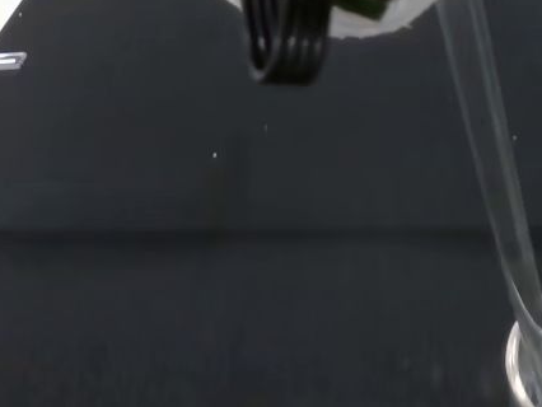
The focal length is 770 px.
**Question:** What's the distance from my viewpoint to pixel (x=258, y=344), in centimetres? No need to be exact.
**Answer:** Roughly 38 cm.

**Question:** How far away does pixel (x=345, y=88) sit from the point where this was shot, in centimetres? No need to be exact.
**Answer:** Roughly 51 cm.

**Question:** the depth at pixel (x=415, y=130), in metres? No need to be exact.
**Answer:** Roughly 0.47 m.

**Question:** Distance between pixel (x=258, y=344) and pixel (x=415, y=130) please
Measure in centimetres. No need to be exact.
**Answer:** Roughly 17 cm.

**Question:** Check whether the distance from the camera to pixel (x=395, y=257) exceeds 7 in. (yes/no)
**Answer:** Yes.

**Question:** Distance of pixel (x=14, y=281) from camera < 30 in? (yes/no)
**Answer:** Yes.

